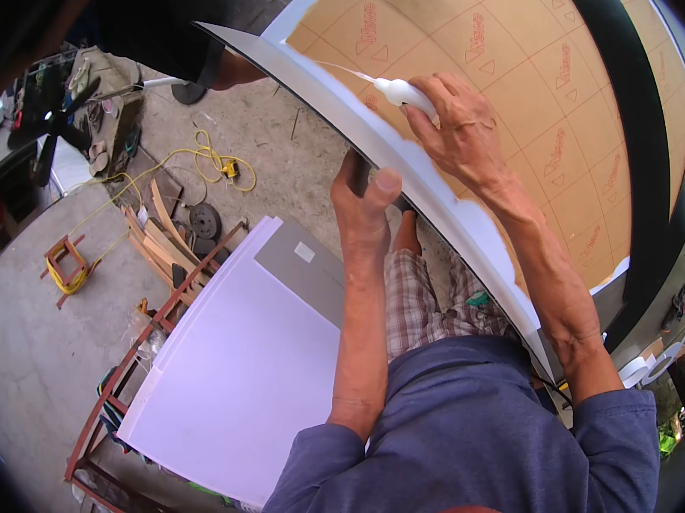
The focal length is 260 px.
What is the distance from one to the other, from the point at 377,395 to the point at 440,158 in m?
0.322

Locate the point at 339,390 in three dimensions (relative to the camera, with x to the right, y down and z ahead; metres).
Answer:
(-0.005, 0.191, 0.340)

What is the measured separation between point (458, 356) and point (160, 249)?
1.249 metres

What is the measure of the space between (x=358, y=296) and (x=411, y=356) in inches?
9.30

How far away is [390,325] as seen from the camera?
57.9 centimetres

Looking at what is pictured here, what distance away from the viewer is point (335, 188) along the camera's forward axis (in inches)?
10.79

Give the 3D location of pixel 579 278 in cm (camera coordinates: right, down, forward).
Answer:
(26.7, 2.3, 20.6)

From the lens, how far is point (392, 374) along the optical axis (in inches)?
17.74

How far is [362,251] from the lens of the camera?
0.875 ft

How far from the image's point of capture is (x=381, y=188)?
0.204 m

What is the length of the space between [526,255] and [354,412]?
0.305 m

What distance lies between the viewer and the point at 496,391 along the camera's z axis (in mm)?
228

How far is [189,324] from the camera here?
811 mm

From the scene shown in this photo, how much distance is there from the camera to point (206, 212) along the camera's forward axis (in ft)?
4.413

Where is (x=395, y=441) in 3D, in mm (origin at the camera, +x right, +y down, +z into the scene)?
(60, 219, 251)

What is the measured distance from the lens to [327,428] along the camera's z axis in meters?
0.289
